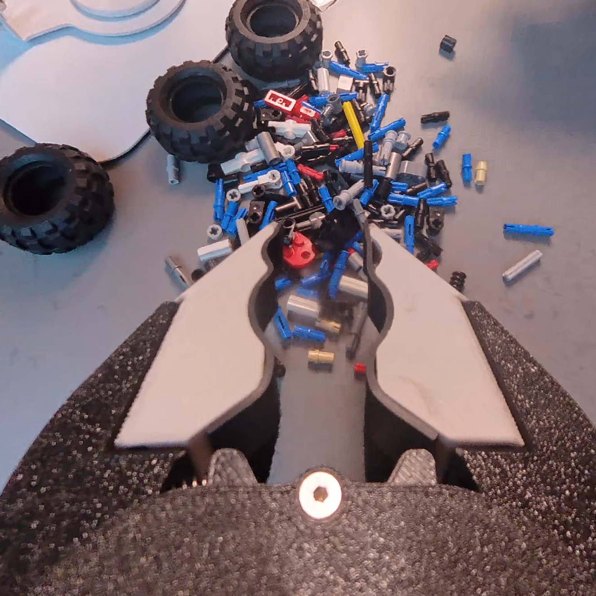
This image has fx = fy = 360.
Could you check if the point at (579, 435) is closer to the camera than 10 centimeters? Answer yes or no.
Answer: yes
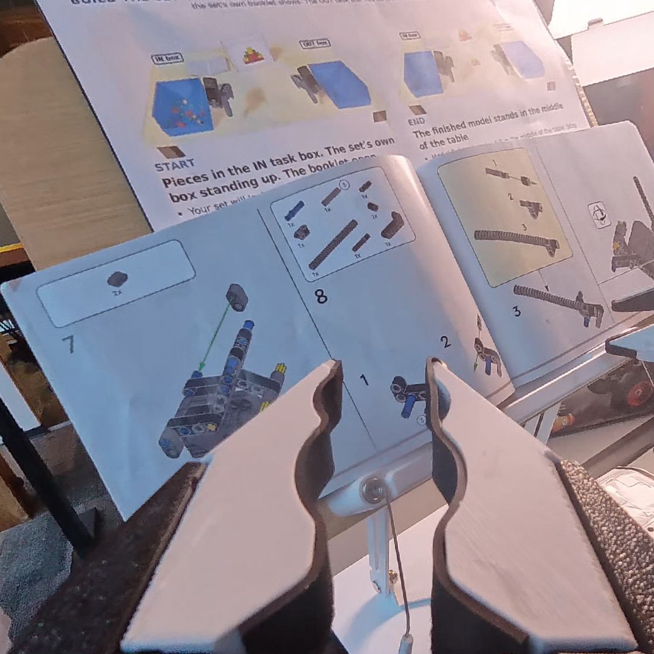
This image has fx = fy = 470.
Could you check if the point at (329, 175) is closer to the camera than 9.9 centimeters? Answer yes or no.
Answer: no
